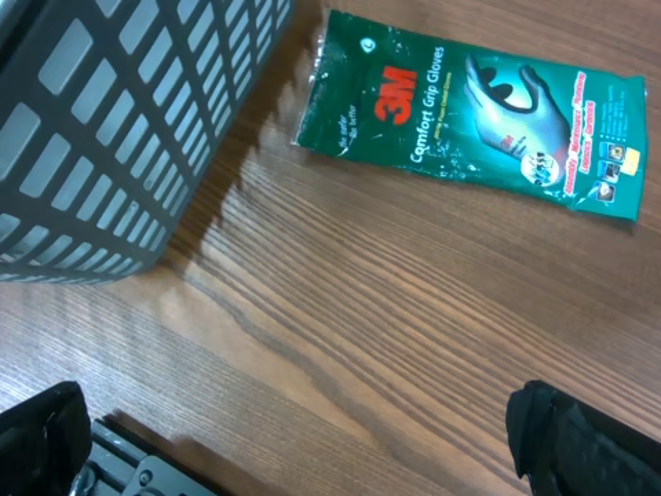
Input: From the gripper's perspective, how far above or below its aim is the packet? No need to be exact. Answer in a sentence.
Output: The gripper's vertical error to the packet, expressed in its own frame, is 1 cm up.
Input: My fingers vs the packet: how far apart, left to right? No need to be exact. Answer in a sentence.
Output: I need to move sideways to line up with the packet, and the move is 12 cm to the right.
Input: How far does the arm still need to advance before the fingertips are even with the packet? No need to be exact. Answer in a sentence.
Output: Depth-wise, along the approach, the packet lies in front of the fingers by 33 cm.
